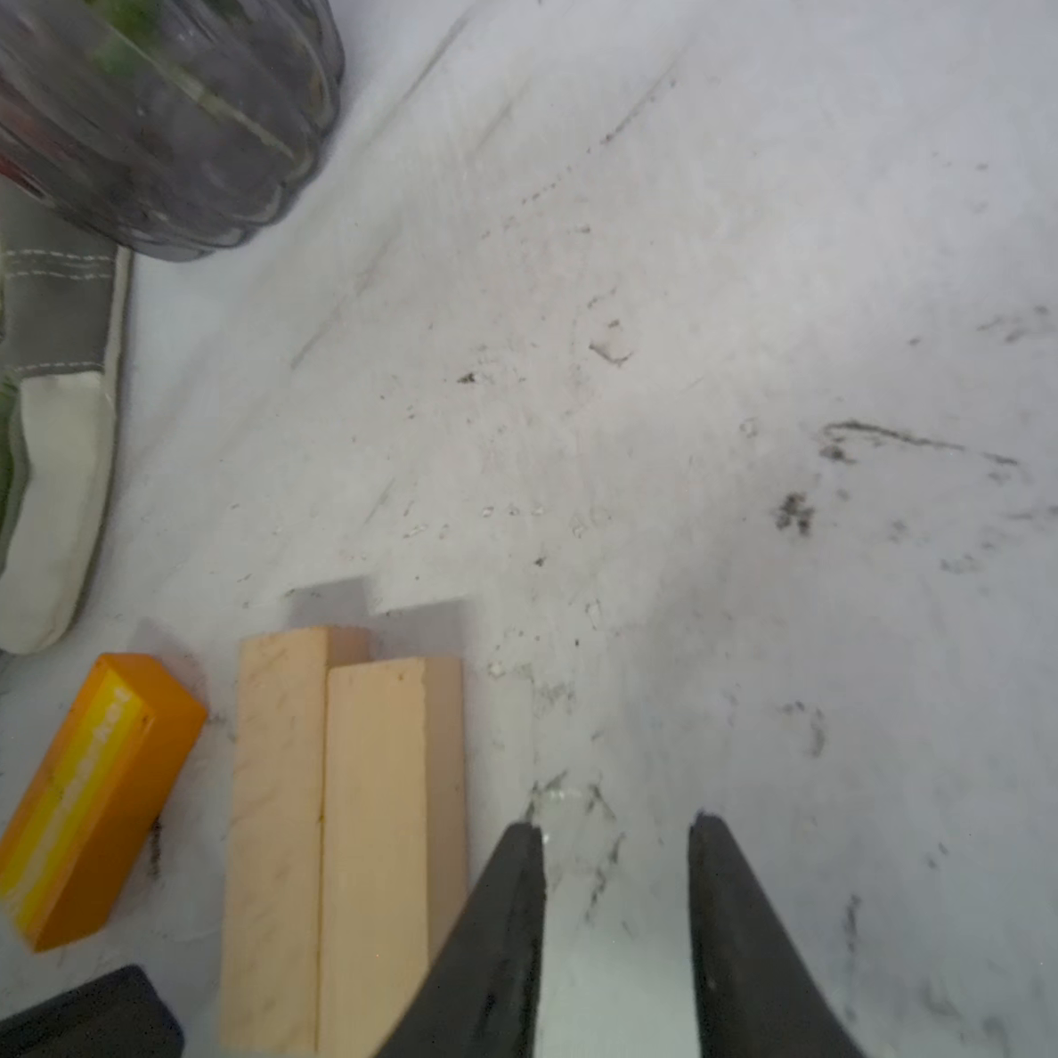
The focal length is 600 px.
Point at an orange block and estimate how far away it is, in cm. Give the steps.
Location: (93, 803)
Edge pixels: (35, 774), (147, 832)
Apparent size = √((147 − 35)² + (832 − 774)²) = 126 px
True size ≈ 3.1 cm
Distance from the camera = focal length × true size ÷ apparent size = 600 × 3.1 ÷ 126 = 14.8 cm
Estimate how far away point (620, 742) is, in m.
0.121
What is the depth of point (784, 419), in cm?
12.4
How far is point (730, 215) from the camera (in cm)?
13.8
